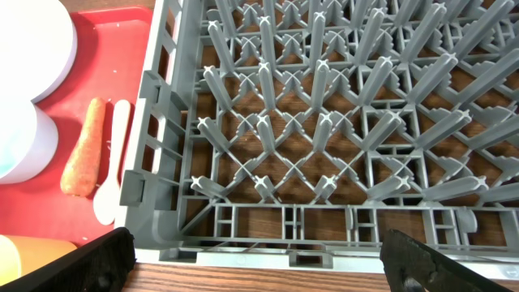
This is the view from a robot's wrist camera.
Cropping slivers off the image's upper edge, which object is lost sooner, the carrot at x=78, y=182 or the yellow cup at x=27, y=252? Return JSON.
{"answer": "the carrot"}
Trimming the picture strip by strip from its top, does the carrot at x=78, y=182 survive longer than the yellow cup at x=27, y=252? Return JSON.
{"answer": "no"}
